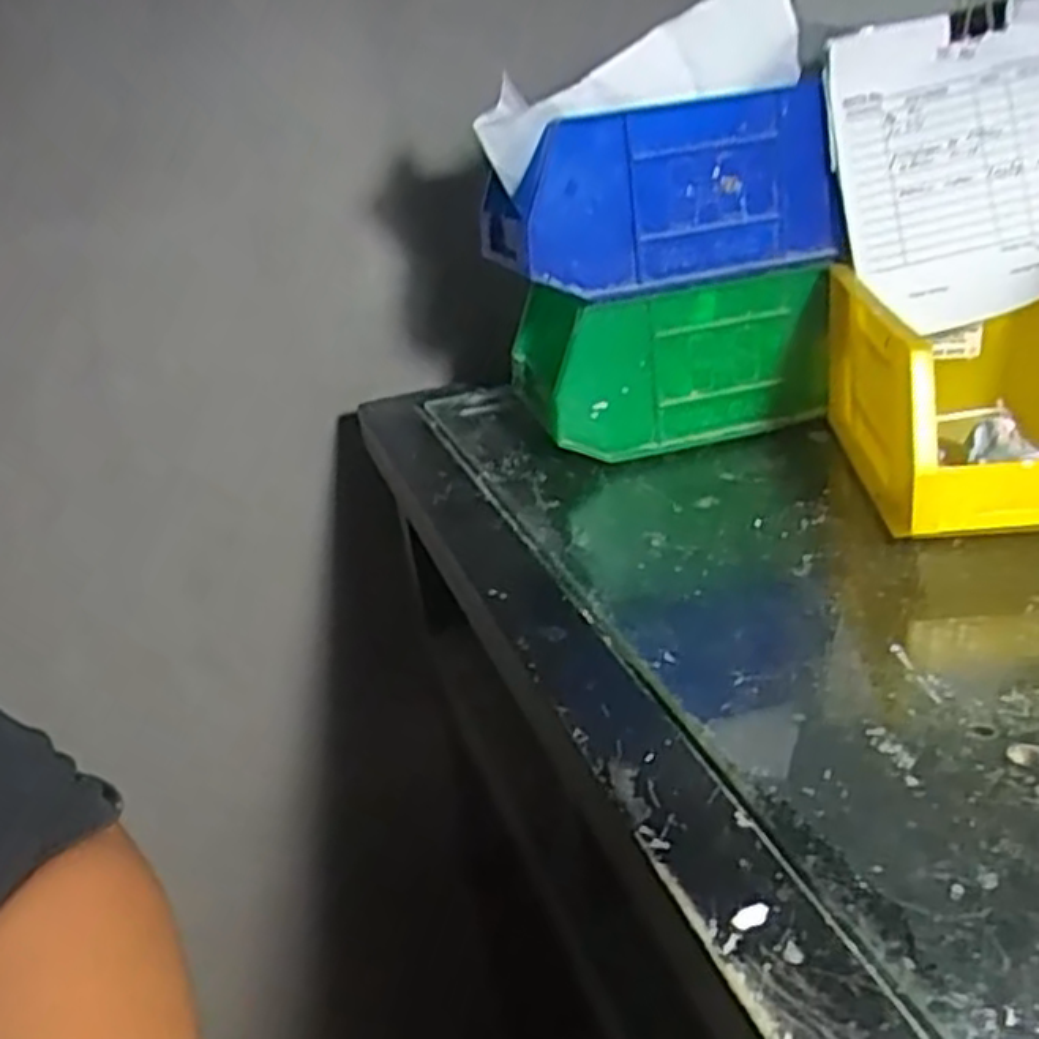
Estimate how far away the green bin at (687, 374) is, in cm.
56.1
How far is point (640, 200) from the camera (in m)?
0.48
